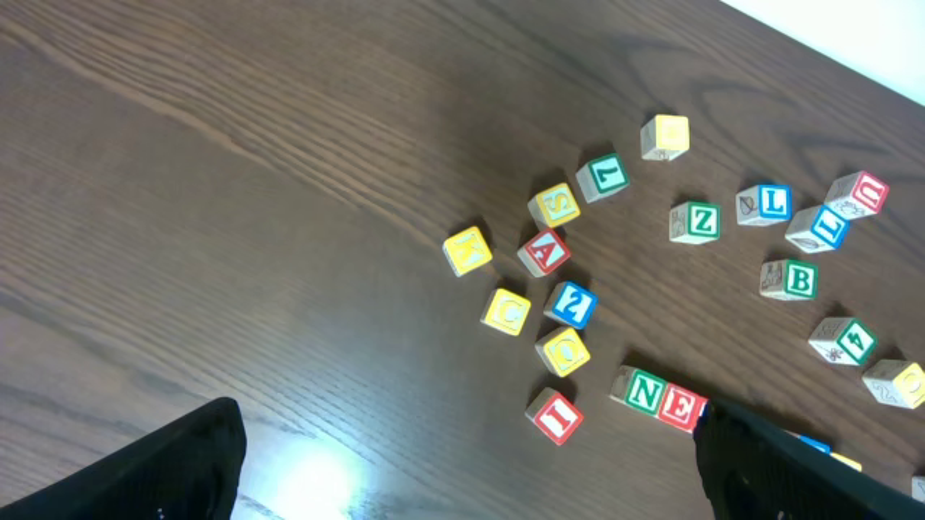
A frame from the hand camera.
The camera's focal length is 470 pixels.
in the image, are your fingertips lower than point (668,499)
No
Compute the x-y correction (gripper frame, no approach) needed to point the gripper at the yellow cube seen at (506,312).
Right 3.2 centimeters / down 12.9 centimeters
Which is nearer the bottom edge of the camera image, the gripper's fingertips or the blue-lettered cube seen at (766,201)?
The gripper's fingertips
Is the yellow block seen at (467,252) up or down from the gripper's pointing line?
Down
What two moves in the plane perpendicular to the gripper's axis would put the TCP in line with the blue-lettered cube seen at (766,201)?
Right 26.4 centimeters / down 6.1 centimeters
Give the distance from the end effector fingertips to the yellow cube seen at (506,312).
Approx. 28.0 centimeters
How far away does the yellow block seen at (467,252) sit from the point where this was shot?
Approx. 37.7 centimeters
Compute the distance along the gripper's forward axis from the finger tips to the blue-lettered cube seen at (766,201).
Approx. 32.0 centimeters
